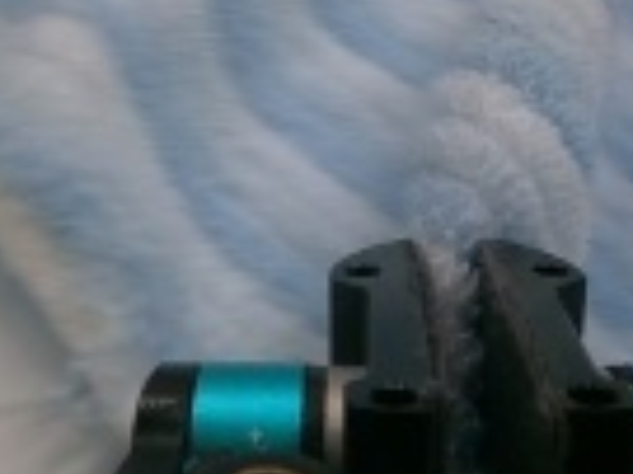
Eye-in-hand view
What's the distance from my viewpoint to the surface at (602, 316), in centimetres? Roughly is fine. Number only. 11
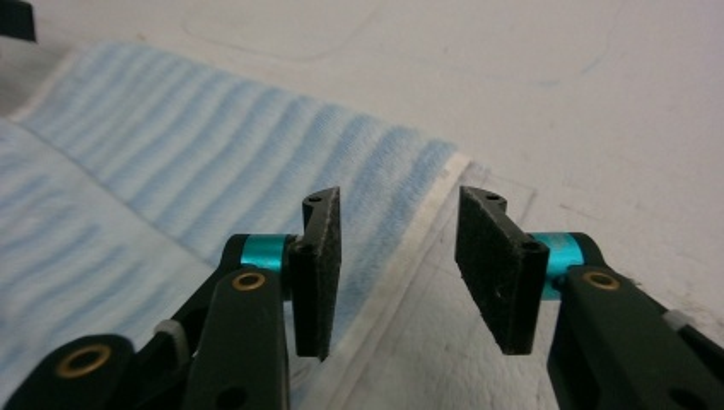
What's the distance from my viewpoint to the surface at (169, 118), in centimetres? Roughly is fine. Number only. 20
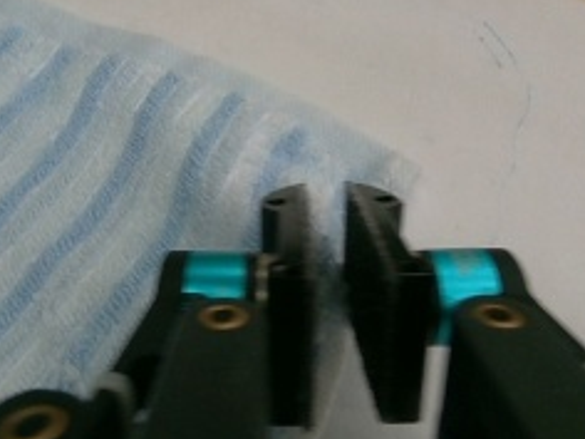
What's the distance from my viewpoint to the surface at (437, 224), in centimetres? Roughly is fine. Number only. 13
